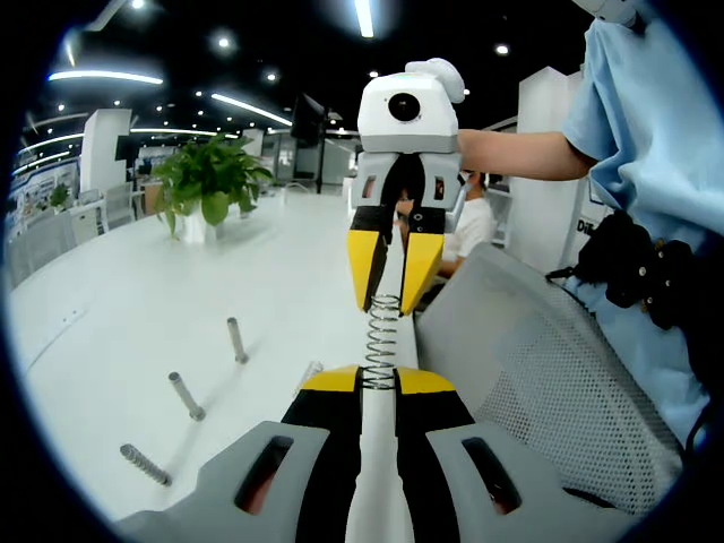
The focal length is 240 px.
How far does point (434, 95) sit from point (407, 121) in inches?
1.14

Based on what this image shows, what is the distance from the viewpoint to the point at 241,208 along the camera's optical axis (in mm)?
610

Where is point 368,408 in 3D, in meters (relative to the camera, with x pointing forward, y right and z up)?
(0.205, -0.004, -0.143)

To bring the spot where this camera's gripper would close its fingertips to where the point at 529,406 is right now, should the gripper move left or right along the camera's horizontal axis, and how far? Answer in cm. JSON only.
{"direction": "right", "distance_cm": 13.5}

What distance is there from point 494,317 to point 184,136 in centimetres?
661.3

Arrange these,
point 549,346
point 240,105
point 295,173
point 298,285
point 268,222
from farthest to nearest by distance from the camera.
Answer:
point 295,173, point 240,105, point 268,222, point 298,285, point 549,346

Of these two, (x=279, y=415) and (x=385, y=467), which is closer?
(x=385, y=467)

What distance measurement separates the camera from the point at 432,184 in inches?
6.20

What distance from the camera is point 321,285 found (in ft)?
1.424

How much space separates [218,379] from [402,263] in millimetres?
479

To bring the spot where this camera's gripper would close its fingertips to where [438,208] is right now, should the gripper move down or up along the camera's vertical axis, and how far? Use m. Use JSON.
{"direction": "up", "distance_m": 0.093}

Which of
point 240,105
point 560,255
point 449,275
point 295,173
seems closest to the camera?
point 449,275

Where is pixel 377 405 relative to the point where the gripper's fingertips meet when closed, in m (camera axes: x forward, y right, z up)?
(0.095, 0.002, -0.084)

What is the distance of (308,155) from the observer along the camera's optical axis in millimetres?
5109

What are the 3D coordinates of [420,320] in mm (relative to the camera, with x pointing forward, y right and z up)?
(357, 74, -88)

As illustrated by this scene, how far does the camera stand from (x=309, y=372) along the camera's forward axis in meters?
0.227

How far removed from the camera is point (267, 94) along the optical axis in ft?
12.101

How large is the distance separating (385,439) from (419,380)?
0.136 metres

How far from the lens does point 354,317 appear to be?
35.4 cm

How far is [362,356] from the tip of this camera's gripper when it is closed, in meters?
0.170

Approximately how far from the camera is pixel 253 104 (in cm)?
391.4

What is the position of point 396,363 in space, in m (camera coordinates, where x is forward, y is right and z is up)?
(0.271, 0.029, -0.121)

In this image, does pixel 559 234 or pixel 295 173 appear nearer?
pixel 559 234

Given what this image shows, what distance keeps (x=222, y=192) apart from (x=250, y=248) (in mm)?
162

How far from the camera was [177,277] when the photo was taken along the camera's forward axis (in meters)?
0.361

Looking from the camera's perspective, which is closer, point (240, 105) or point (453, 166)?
point (453, 166)

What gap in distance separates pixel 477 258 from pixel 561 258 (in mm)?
1451
